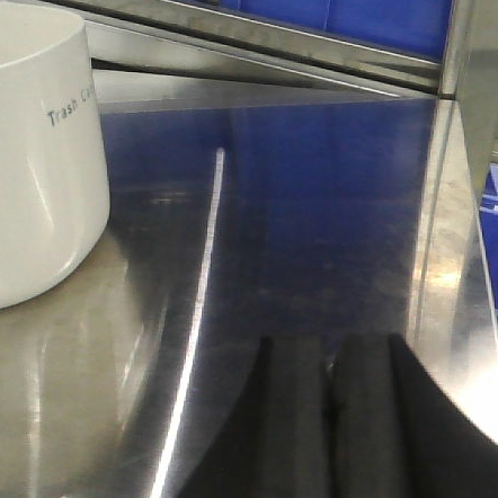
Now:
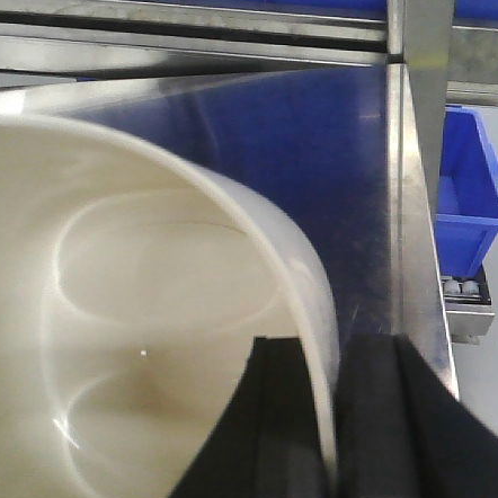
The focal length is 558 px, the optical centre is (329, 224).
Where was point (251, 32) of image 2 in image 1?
[306, 57]
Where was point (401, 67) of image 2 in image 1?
[453, 102]
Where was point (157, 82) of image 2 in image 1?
[202, 84]
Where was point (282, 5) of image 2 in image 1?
[339, 38]
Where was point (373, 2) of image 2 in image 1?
[430, 47]
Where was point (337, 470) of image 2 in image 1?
on the gripper
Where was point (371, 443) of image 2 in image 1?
on the gripper
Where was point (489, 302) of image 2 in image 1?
out of view
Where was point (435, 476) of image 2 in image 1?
on the gripper
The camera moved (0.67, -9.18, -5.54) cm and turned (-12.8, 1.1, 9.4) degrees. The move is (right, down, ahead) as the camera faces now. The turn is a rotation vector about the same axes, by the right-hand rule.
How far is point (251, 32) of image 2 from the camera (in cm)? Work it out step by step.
Same point in image 1: (306, 57)
Lens distortion: small
Corrected for the turn = (306, 57) rotated by (12.8, -1.1, -9.4) degrees = (252, -83)
Disparity in y = -83 - 32 = -115 px
Pixels from centre = -83 - 224 = -307 px
Depth = (focal length * move down - pixels from centre * move ahead) / disparity = (558 * (-9.18) - (-307) * (-5.54)) / (-115) = (-5122.44 - 1700.78) / (-115) = -6823.22 / (-115) = 59.3 cm
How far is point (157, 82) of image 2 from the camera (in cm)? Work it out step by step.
Same point in image 1: (202, 84)
Lens distortion: small
Corrected for the turn = (202, 84) rotated by (12.8, -1.1, -9.4) degrees = (146, -33)
Disparity in y = -33 - 82 = -115 px
Pixels from centre = -33 - 224 = -257 px
Depth = (focal length * move down - pixels from centre * move ahead) / disparity = (558 * (-9.18) - (-257) * (-5.54)) / (-115) = (-5122.44 - 1423.78) / (-115) = -6546.22 / (-115) = 56.9 cm
